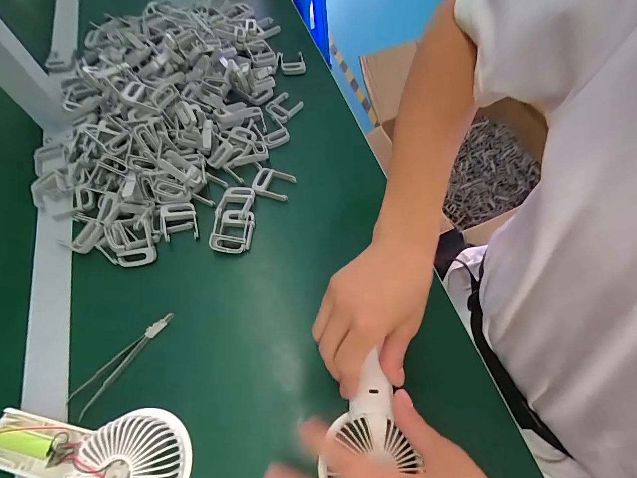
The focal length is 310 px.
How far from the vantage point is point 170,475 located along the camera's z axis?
259 mm

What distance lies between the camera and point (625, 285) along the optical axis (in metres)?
0.196

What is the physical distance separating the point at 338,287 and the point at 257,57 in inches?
16.79

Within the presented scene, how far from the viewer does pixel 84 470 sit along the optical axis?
9.46 inches

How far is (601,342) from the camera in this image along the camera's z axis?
22.2 cm

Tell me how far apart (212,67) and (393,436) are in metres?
0.525

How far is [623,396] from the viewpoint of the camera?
220 millimetres

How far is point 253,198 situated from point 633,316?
0.352 meters

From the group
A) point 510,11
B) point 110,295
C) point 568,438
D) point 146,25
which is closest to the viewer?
point 510,11

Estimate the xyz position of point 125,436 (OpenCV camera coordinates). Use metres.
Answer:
(-0.158, 0.161, 0.256)

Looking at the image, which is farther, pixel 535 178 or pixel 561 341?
pixel 535 178

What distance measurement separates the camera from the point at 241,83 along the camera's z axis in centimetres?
49.3

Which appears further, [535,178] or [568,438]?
[535,178]

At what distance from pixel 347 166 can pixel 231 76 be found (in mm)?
225

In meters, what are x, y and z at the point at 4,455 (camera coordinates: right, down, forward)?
(-0.259, 0.179, 0.260)

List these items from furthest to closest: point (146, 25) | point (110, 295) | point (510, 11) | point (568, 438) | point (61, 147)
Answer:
1. point (146, 25)
2. point (61, 147)
3. point (110, 295)
4. point (568, 438)
5. point (510, 11)

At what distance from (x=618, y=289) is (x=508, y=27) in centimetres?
19.6

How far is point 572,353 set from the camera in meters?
0.246

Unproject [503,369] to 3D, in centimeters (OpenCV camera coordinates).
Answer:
(19.7, 13.8, 33.4)

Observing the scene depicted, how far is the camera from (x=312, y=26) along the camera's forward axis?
1887 millimetres

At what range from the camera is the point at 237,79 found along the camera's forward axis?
484mm

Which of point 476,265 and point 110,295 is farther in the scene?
point 476,265

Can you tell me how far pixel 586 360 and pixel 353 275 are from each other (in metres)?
0.187
